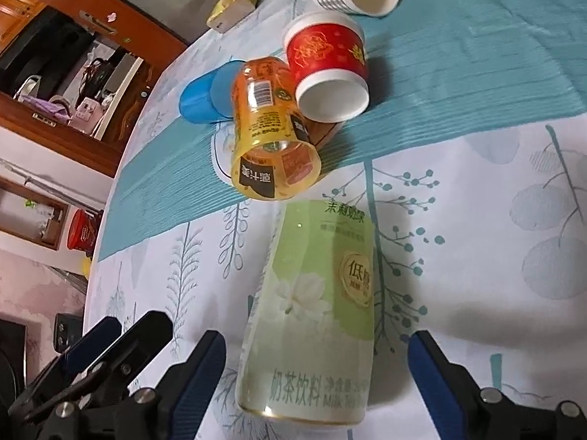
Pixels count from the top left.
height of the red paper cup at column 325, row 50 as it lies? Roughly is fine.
Roughly 0.07 m.
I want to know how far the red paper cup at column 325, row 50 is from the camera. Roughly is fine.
Roughly 0.18 m.
